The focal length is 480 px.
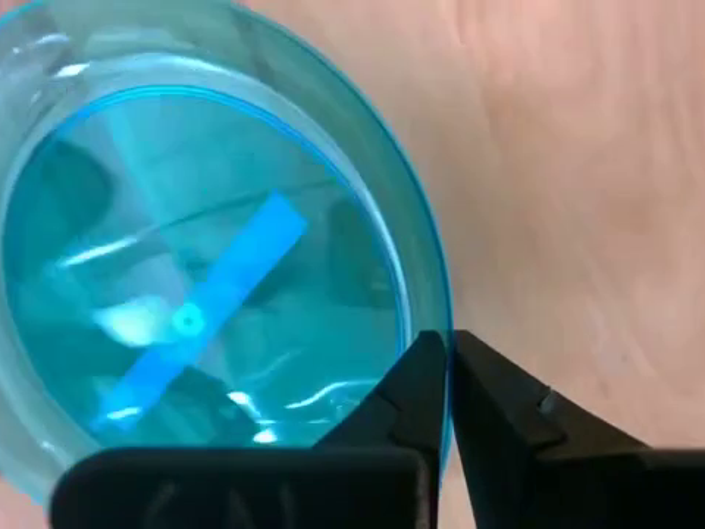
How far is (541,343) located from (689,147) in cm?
6.1

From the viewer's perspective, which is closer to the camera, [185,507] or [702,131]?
[185,507]

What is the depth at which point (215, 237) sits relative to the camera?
0.13 meters

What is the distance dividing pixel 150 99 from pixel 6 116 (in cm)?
4.3

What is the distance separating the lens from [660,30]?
103mm

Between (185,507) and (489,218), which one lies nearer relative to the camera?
(185,507)

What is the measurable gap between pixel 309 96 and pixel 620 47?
7.5 centimetres

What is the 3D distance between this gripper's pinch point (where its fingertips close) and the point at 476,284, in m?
0.03

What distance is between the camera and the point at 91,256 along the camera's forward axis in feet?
0.47

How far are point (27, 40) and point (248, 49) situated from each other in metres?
0.06

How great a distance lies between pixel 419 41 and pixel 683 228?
0.08 metres

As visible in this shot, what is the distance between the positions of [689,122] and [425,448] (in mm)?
103

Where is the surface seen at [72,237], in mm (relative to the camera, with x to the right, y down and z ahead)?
(-79, -8, 142)

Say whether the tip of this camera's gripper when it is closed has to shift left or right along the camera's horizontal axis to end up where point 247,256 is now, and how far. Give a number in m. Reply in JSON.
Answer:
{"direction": "left", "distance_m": 0.049}

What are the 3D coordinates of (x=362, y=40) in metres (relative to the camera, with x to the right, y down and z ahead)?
(0.003, -0.055, 0.116)

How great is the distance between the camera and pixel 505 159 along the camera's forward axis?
0.383 feet

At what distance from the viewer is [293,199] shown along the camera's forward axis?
127 mm

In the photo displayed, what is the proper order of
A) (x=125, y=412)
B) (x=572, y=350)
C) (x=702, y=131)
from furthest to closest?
(x=125, y=412) > (x=572, y=350) > (x=702, y=131)

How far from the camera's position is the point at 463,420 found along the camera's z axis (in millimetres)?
88

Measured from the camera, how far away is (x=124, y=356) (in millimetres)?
148

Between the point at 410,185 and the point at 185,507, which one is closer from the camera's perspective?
the point at 185,507

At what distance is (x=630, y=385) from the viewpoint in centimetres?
12.5

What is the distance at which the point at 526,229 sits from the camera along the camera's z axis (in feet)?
0.39

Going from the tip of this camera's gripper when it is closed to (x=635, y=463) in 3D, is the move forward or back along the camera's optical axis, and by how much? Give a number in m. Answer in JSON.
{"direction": "back", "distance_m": 0.072}

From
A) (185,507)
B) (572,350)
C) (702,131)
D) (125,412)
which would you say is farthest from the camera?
(125,412)

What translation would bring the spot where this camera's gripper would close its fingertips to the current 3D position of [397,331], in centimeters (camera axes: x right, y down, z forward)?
(-0.8, -0.1, 2.2)

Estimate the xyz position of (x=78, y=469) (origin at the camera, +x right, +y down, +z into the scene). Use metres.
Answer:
(-0.020, 0.015, 0.038)
